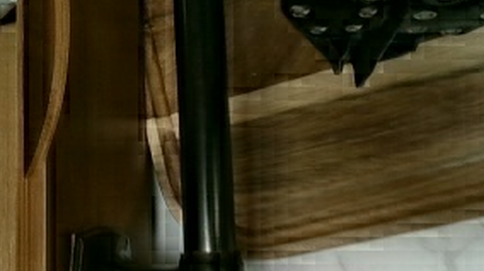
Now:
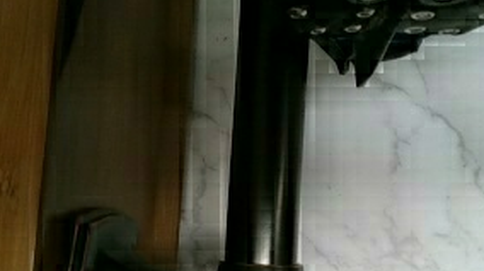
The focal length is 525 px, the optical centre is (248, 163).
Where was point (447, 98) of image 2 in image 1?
hidden
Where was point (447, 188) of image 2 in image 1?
hidden
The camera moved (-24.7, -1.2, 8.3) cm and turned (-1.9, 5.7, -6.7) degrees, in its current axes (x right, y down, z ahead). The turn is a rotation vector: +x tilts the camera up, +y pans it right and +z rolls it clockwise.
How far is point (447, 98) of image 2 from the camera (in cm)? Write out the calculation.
Match in image 1: hidden, so can't triangulate
Depth ≈ 23.0 cm
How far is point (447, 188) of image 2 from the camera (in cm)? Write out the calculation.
Match in image 1: hidden, so can't triangulate
Depth ≈ 22.6 cm
